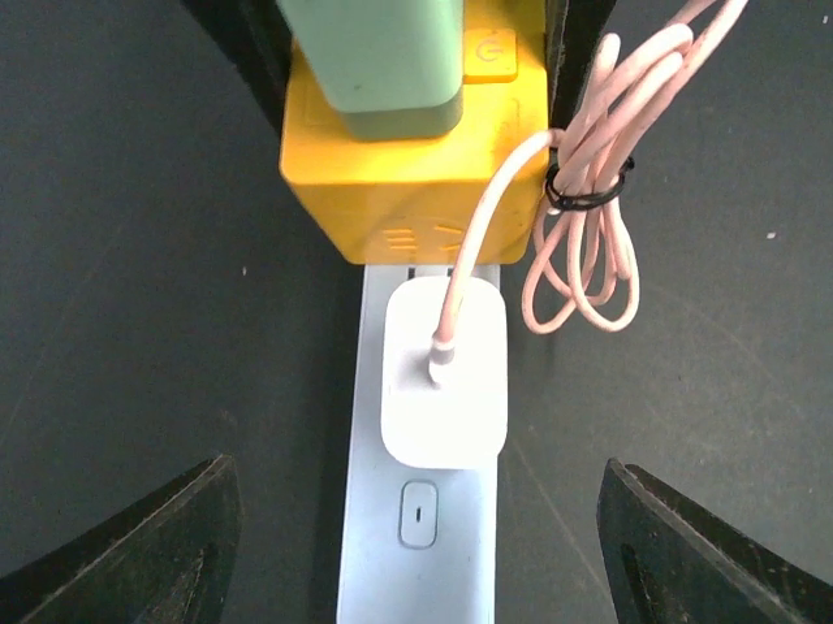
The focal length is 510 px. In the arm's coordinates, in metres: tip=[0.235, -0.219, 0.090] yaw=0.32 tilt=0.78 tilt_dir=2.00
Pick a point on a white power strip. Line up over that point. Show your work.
White power strip: at (421, 532)
Where the gripper would land: (442, 491)
Error right in the image: about -0.006 m
Error up in the image: about -0.012 m
Image right, in the arm's axes = (cos(yaw), sin(yaw)) = (cos(0.32), sin(0.32)) = (0.949, 0.315)
Image up, in the arm's axes = (-sin(yaw), cos(yaw)) = (-0.315, 0.949)
Move = error right * image right + error up * image up = -0.006 * (0.949, 0.315) + (-0.012) * (-0.315, 0.949) = (-0.002, -0.013) m
Target = tip + move = (0.235, -0.219) + (-0.002, -0.013) = (0.233, -0.232) m
Length of the move = sqrt((-0.002)^2 + (-0.013)^2) = 0.013 m
Lined up to begin with (within 0.02 m)? 0.013 < 0.02, so yes
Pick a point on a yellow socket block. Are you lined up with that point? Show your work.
Yellow socket block: at (395, 202)
Where the gripper would land: (442, 491)
Error right in the image: about -0.006 m
Error up in the image: about 0.063 m
Image right, in the arm's axes = (cos(yaw), sin(yaw)) = (cos(0.32), sin(0.32)) = (0.949, 0.315)
Image up, in the arm's axes = (-sin(yaw), cos(yaw)) = (-0.315, 0.949)
Move = error right * image right + error up * image up = -0.006 * (0.949, 0.315) + 0.063 * (-0.315, 0.949) = (-0.026, 0.058) m
Target = tip + move = (0.235, -0.219) + (-0.026, 0.058) = (0.209, -0.161) m
Length of the move = sqrt((-0.026)^2 + 0.058^2) = 0.064 m
Lined up (within 0.02 m)? 0.064 >= 0.02, so no
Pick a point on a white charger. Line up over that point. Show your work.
White charger: at (447, 425)
Where the gripper would land: (442, 491)
Error right in the image: about 0.004 m
Error up in the image: about 0.013 m
Image right, in the arm's axes = (cos(yaw), sin(yaw)) = (cos(0.32), sin(0.32)) = (0.949, 0.315)
Image up, in the arm's axes = (-sin(yaw), cos(yaw)) = (-0.315, 0.949)
Move = error right * image right + error up * image up = 0.004 * (0.949, 0.315) + 0.013 * (-0.315, 0.949) = (0.000, 0.014) m
Target = tip + move = (0.235, -0.219) + (0.000, 0.014) = (0.235, -0.205) m
Length of the move = sqrt(0.000^2 + 0.014^2) = 0.014 m
Lined up to begin with (within 0.02 m)? 0.014 < 0.02, so yes
